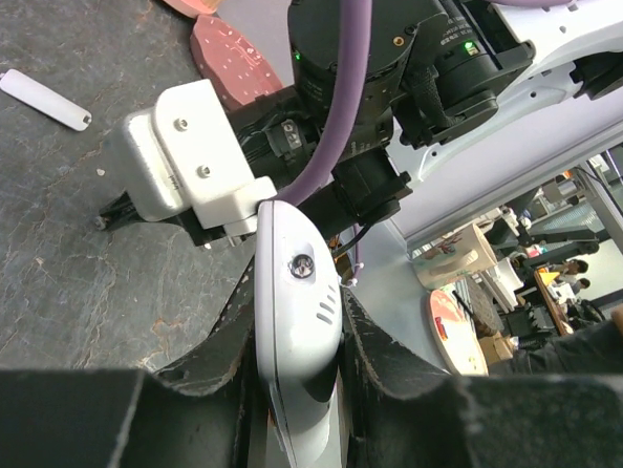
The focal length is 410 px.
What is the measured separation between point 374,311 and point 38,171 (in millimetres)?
448

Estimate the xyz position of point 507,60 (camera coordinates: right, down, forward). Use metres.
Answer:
(0.118, -0.105, 0.248)

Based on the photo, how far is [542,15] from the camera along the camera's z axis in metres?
0.271

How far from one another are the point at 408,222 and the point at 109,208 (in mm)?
671

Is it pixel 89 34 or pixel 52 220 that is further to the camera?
pixel 89 34

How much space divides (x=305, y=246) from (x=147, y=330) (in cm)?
23.6

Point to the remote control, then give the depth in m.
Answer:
[299,324], 0.085 m

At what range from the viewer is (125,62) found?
0.423 metres

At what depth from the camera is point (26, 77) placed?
0.311 meters

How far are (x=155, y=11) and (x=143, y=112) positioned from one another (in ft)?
1.519

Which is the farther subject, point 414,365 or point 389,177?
point 389,177

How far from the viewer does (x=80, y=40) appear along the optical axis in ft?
1.264

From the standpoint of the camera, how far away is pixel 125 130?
15.3 centimetres

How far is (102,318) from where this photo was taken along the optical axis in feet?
0.878

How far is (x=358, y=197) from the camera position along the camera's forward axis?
1.587 ft

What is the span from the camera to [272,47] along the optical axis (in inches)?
29.12

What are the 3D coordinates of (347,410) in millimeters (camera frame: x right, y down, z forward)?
(9, 43, 98)

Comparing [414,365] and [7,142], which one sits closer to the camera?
[414,365]
